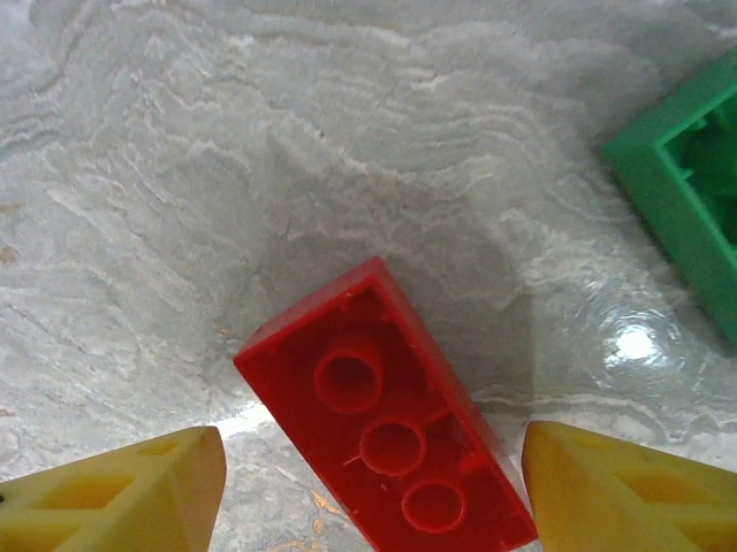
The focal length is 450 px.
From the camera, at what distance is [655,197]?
0.087 metres

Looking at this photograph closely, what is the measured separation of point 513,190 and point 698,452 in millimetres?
80

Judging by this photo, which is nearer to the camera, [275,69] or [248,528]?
[275,69]

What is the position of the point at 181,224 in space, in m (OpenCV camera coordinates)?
(-0.043, -0.012, 0.101)

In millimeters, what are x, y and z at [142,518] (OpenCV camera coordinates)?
(-32, 34, 63)

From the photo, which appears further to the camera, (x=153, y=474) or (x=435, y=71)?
(x=435, y=71)

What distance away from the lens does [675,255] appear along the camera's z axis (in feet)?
0.309

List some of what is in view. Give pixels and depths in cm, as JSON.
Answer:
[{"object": "upside-down red lego", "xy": [392, 437], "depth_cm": 8.6}, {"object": "green lego", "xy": [685, 196], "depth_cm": 8.0}]

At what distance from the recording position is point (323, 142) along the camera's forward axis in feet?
0.313

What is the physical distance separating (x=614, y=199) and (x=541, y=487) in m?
0.061

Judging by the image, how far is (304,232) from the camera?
10.0cm

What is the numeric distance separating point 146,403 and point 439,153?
94mm

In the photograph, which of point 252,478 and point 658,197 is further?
point 252,478

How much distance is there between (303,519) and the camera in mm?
119

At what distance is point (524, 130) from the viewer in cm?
9.3

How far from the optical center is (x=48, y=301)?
10.8 cm

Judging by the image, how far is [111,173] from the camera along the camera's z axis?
9.9 cm

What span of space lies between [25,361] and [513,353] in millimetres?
120
